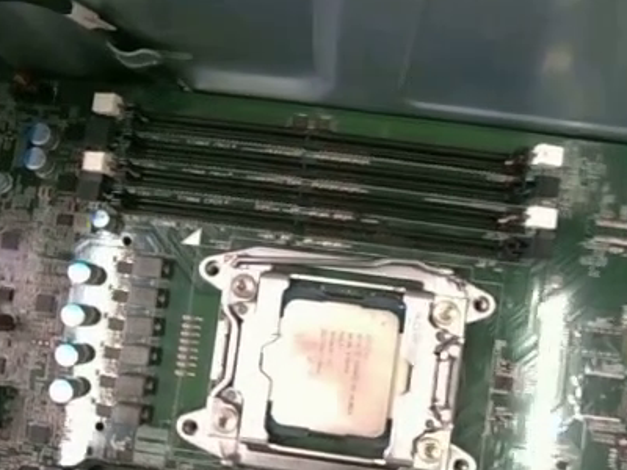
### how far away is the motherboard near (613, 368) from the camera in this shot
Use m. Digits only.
0.213

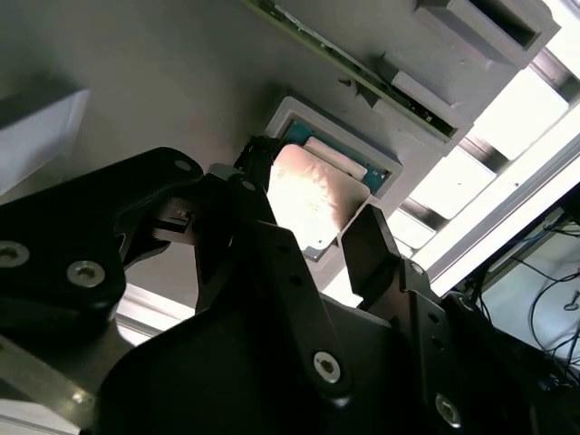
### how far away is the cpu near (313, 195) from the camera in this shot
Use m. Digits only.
0.149

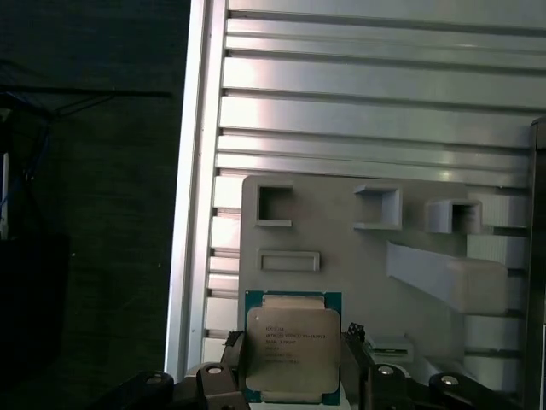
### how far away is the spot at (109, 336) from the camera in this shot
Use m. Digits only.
1.160

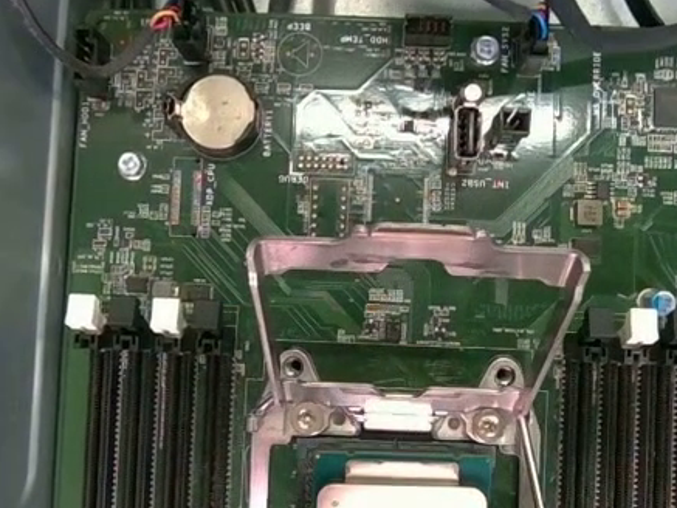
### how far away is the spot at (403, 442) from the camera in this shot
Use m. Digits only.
0.156

